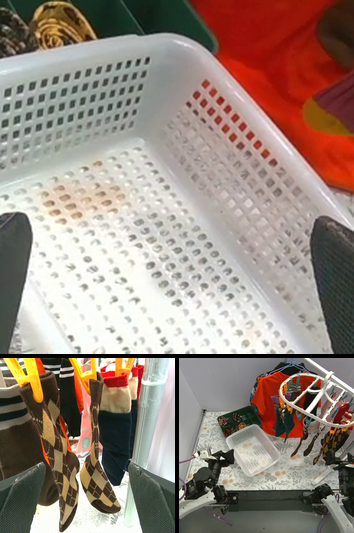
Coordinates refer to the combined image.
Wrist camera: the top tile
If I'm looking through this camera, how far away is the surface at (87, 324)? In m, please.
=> Depth: 0.417 m.
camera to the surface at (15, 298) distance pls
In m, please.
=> About 0.140 m from the camera.
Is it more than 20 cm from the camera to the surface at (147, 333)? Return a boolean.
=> true
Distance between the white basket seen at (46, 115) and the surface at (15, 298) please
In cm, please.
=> I'd say 32.1 cm.
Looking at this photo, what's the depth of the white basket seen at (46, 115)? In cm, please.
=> The white basket seen at (46, 115) sits about 44.5 cm away.
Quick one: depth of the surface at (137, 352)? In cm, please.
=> About 42.1 cm.
